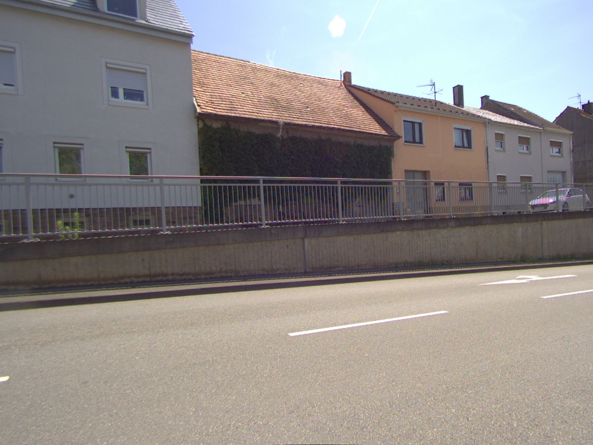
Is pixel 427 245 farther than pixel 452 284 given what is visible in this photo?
Yes

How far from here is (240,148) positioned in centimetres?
1613

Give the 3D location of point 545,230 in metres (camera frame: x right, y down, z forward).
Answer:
(11.30, 0.34, 15.86)

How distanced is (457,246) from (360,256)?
449 cm

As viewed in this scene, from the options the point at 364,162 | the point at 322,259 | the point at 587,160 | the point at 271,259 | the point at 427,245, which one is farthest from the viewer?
the point at 587,160

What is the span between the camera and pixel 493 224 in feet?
46.8

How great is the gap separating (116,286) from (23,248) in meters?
1.80

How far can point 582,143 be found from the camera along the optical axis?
128 feet

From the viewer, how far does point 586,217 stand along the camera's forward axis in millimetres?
17612

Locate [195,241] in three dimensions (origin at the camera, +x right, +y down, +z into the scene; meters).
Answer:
(-2.42, 0.45, 8.93)

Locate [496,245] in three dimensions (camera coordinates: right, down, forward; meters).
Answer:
(8.07, 0.89, 14.24)

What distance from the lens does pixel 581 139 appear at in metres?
39.1

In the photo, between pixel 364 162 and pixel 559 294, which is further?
pixel 364 162

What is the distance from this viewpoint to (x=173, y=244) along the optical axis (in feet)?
28.6

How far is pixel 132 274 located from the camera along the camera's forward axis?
841 centimetres

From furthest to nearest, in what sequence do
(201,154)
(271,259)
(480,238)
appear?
(201,154) > (480,238) > (271,259)

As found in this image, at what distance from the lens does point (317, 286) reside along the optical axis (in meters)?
8.24

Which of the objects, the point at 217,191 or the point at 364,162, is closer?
the point at 217,191

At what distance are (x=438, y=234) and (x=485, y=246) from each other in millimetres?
2712

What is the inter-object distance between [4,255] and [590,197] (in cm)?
2352

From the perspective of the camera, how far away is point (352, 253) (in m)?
11.1

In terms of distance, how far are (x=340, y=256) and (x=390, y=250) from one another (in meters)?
1.96

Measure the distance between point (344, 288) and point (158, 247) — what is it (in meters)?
4.42
